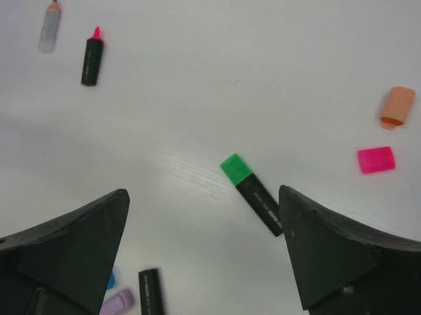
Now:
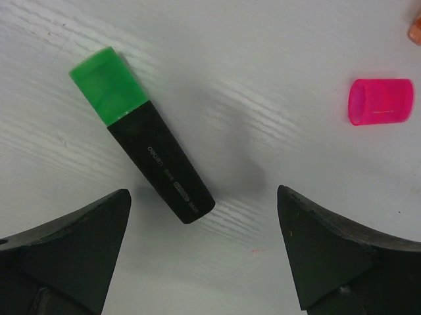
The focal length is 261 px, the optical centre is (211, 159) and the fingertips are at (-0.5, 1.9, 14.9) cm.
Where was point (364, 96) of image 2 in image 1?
[365, 157]
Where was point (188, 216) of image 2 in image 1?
[277, 231]
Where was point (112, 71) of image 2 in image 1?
[237, 162]
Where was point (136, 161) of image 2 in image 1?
[248, 200]
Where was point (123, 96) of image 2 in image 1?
[241, 172]
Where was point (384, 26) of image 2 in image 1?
[366, 124]
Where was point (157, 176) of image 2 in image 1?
[258, 208]
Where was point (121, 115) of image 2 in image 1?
[240, 180]
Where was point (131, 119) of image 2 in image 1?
[245, 181]
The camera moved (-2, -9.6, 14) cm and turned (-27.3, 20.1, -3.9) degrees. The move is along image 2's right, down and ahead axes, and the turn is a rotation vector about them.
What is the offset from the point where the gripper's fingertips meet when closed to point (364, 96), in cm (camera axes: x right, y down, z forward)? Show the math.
In image 1: (365, 157)
Lens distortion: small
Without the rotation = (365, 157) rotated by (27.3, -20.1, 3.9) degrees = (272, 38)
Disparity in x = 272 - 364 = -92 px
Pixels from centre = 272 - 211 = 61 px
Depth = (focal length * move right - pixels from centre * move ahead) / disparity = (261 * (-2) - 61 * 14) / (-92) = (-522 - 854) / (-92) = -1376 / (-92) = 15.0 cm
Right of the camera = (x - centre x) * depth / focal length = (364 - 211) * 15.0 / 261 = 8.8 cm
Down from the camera = (y - centre y) * depth / focal length = (96 - 159) * 15.0 / 261 = -3.6 cm
From the fingertips = (right, down, depth) - fingertips = (8.8, -3.6, 15.0) - (-0.5, 1.9, 14.9) = (9.3, -5.5, 0.1) cm
Would closing now pinch that exact spot? no
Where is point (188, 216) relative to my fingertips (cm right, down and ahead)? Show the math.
In image 1: (277, 231)
Lens distortion: small
Without the rotation = (277, 231) rotated by (27.3, -20.1, 3.9) degrees = (181, 104)
Disparity in y = 104 - 216 = -112 px
Pixels from centre = 104 - 159 = -55 px
Depth = (focal length * move down - pixels from centre * move ahead) / disparity = (261 * (-9.6) - (-55) * 14) / (-112) = (-2505.6 - (-770)) / (-112) = -1735.6 / (-112) = 15.5 cm
Right of the camera = (x - centre x) * depth / focal length = (188 - 211) * 15.5 / 261 = -1.4 cm
Down from the camera = (y - centre y) * depth / focal length = (216 - 159) * 15.5 / 261 = 3.4 cm
From the fingertips = (right, down, depth) - fingertips = (-1.4, 3.4, 15.5) - (-0.5, 1.9, 14.9) = (-0.9, 1.5, 0.6) cm
Would closing now pinch that exact spot? maybe
